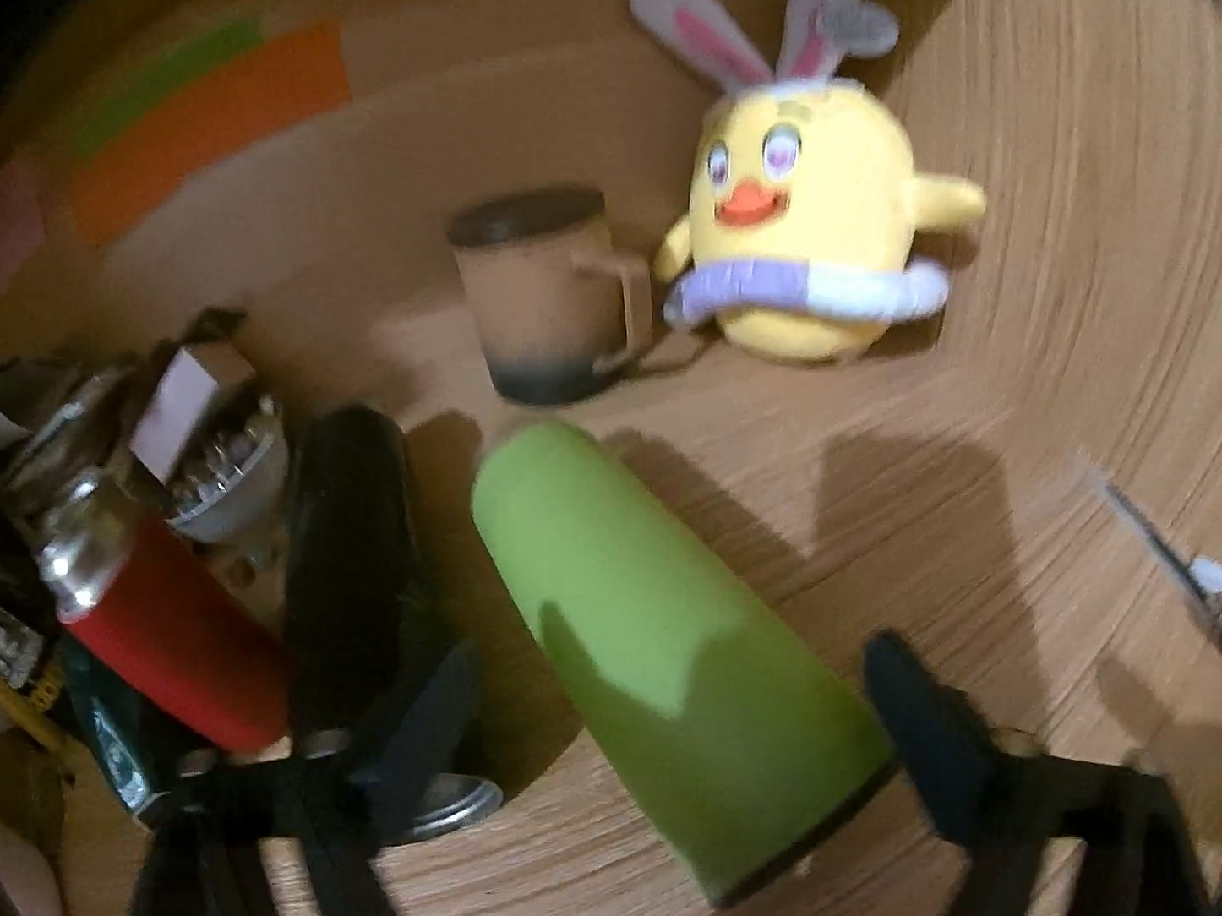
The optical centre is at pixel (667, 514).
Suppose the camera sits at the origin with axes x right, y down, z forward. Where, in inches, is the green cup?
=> (-0.1, 1.2, 4.8)
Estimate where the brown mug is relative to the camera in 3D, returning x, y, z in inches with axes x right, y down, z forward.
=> (-2.5, -4.1, 9.6)
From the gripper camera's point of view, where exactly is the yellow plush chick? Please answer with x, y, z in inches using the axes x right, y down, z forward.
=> (2.5, -5.6, 9.0)
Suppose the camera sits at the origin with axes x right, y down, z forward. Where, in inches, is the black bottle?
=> (-4.4, 0.6, 6.3)
